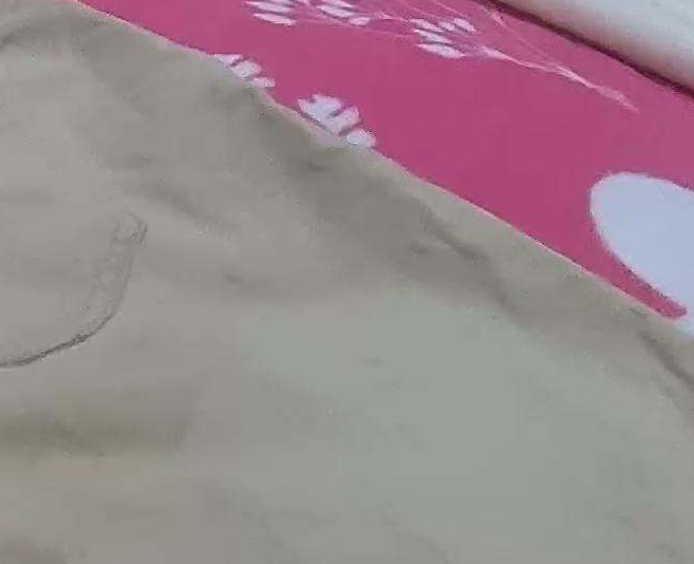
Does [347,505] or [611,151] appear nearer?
[347,505]

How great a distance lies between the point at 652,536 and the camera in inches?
8.61

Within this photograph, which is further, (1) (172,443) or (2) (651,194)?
(2) (651,194)

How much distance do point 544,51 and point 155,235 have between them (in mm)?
297

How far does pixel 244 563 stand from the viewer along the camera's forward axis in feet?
0.61

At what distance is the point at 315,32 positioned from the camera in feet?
1.32

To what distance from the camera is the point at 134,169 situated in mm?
283

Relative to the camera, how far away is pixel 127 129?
11.71 inches

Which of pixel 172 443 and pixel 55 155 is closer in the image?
pixel 172 443

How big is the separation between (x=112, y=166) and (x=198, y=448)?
123 mm

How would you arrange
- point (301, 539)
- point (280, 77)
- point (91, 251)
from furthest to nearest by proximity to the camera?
point (280, 77) > point (91, 251) > point (301, 539)

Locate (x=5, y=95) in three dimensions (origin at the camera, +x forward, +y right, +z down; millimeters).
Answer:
(297, -138, -81)

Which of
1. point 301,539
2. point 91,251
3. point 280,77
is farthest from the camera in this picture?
point 280,77

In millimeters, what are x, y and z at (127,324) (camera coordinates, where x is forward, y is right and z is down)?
(232, -66, 11)

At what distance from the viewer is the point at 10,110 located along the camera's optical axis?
291 millimetres

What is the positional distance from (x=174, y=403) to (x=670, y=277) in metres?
0.22

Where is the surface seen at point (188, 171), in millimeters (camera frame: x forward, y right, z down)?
(289, -59, -42)

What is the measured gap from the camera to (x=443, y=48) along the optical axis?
424 millimetres

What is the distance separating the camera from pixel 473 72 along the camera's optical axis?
0.41m

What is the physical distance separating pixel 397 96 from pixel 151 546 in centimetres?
25.3

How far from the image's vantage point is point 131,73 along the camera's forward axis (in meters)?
0.31

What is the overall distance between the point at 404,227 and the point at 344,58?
135mm
